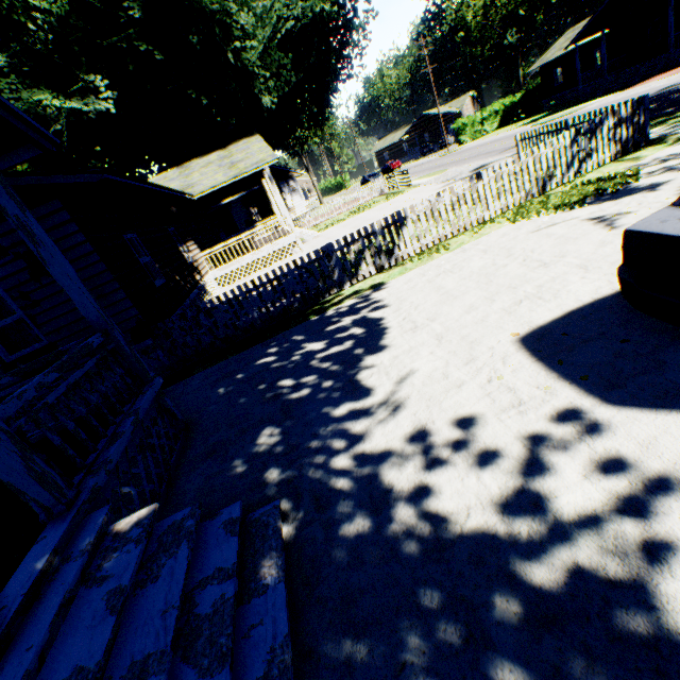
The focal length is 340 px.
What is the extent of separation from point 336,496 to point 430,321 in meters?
3.37

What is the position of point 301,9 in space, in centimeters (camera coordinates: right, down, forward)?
(-223, -1904, 1956)

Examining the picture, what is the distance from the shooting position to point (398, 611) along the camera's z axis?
2.28 metres

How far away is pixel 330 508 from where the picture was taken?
10.6 feet

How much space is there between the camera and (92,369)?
27.0ft

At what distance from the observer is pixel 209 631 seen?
7.48 feet

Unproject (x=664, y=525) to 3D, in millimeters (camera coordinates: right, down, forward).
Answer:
(2021, 1155, 2117)

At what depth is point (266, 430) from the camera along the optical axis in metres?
4.80

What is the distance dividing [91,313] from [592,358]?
20.5ft

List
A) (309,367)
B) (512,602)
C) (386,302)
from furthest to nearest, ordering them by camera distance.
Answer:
(386,302) → (309,367) → (512,602)

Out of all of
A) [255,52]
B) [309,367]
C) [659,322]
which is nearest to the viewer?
[659,322]

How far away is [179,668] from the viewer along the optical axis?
2152mm

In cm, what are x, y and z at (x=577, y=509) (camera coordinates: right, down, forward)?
(167, 119, 239)

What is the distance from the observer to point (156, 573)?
2623 mm

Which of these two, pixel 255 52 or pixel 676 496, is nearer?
pixel 676 496

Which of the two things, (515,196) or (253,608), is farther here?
(515,196)

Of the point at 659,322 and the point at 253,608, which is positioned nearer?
the point at 253,608

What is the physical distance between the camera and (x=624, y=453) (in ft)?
8.50

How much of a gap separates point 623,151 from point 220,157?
17913 mm

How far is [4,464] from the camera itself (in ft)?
8.86

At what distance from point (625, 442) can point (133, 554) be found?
3908 mm

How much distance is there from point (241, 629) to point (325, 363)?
385 cm

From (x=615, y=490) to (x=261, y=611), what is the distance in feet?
8.75
